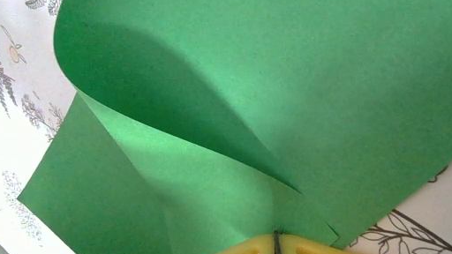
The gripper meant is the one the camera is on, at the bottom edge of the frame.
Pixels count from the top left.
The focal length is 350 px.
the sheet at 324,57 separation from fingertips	5.5 centimeters
